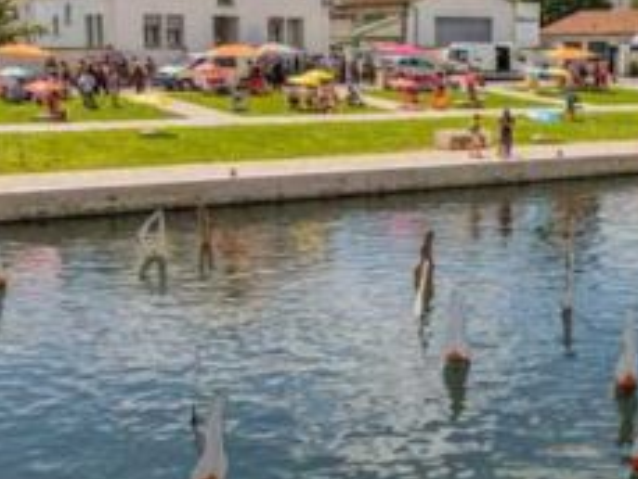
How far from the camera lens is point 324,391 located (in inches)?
754

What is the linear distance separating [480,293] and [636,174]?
77.4 feet

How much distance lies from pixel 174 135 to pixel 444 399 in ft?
99.7

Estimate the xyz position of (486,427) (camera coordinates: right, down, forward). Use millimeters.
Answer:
(2526, 2829, 17237)

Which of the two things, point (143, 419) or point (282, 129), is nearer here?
point (143, 419)

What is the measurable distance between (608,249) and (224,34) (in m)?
47.7

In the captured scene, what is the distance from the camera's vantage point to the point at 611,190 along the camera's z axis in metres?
43.2

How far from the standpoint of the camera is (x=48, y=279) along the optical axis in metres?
28.1

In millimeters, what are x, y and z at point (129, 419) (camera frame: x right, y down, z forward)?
(-2877, 2753, 18085)

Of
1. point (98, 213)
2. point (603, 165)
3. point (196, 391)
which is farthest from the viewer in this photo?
point (603, 165)

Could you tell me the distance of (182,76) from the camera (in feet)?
206

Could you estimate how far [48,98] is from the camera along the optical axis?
2011 inches

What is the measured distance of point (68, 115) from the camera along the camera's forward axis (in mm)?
50897

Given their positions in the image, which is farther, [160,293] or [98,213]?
[98,213]

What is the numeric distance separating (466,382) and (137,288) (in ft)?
34.1

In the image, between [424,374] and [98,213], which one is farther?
[98,213]

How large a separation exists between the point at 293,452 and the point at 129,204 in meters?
22.0

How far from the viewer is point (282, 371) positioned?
66.6 ft

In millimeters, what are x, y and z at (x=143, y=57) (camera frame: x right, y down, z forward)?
(-10700, -11250, 71796)

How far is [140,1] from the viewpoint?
234 ft

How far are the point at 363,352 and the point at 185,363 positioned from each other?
3254 millimetres

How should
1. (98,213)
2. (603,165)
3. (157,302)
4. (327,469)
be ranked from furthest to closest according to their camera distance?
(603,165) > (98,213) > (157,302) > (327,469)

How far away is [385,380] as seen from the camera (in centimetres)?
1967
